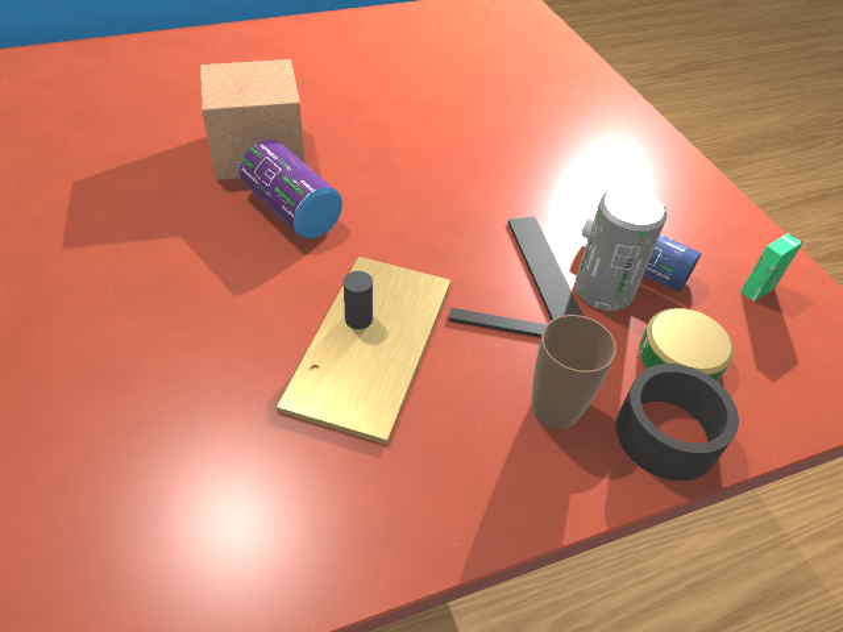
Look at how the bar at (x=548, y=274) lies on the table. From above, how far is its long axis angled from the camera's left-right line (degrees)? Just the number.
78
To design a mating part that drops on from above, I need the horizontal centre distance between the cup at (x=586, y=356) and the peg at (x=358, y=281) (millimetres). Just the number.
217
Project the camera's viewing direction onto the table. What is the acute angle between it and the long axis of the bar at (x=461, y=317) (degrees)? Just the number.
83
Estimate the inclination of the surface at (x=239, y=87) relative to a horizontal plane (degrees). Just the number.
0
